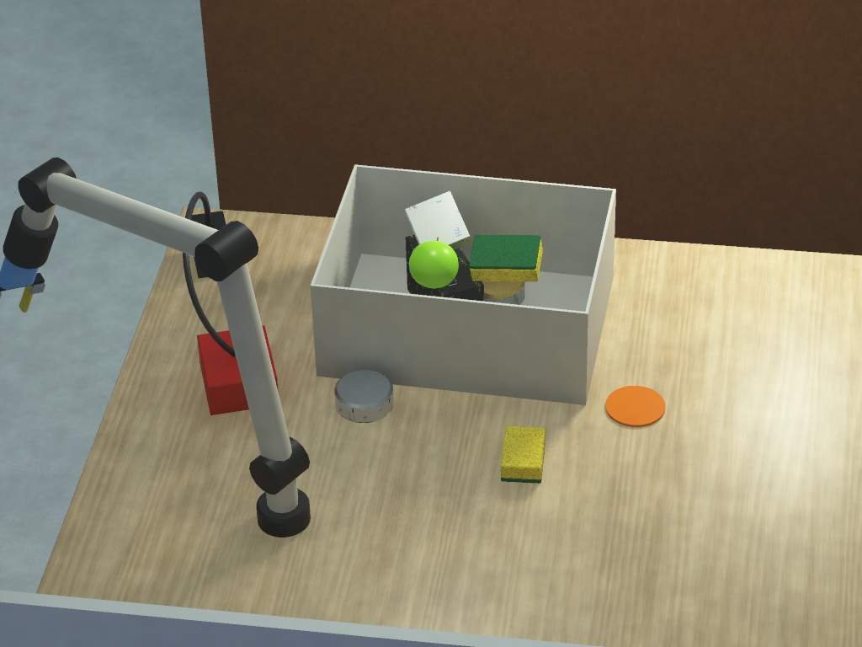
Work out how far the can at [364, 396] is from the camera's viewpoint. Use a full sentence.
From the lens, the can at [364, 396] is about 3.53m away.
So how far away from us is the sponge at [523, 454] in this picture? Use a full sentence.
From the viewpoint of this photo, the sponge at [523, 454] is 3.43m away.
Does the box at [438, 221] lie beyond 5.5m of the camera? Return a boolean.
false
Would the point at [325, 211] be farther from the viewpoint than the point at [434, 312]? Return a boolean.
true
Range to the point at [369, 249]? Use a full sentence.
The depth of the point at [369, 249] is 3.83m.
